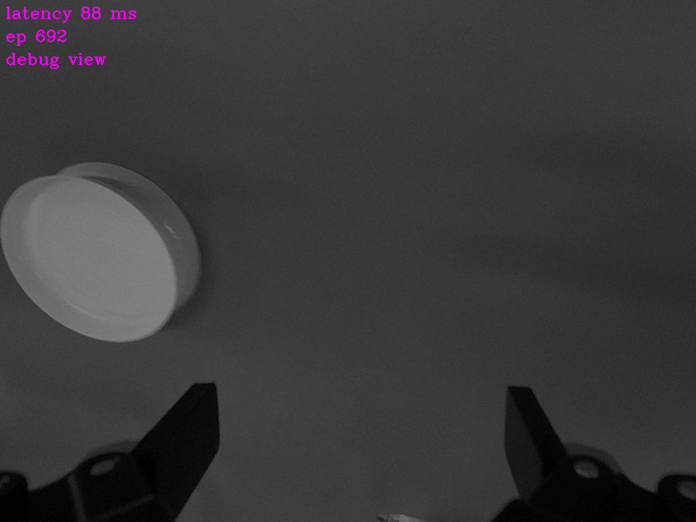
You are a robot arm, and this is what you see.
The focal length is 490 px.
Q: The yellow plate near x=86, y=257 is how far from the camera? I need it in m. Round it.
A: 0.51 metres
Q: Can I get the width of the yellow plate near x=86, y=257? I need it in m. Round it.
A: 0.19 metres
